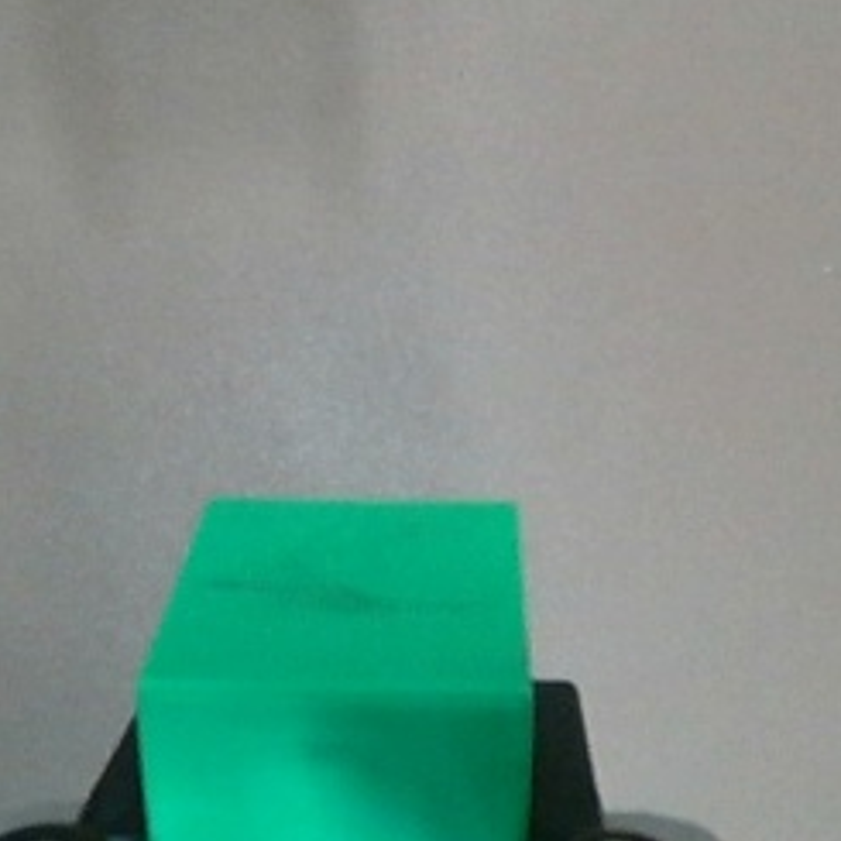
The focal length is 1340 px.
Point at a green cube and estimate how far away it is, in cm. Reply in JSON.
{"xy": [334, 691], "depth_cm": 11.5}
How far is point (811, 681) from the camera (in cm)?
30.3
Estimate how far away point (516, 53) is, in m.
0.247
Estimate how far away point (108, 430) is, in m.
0.258
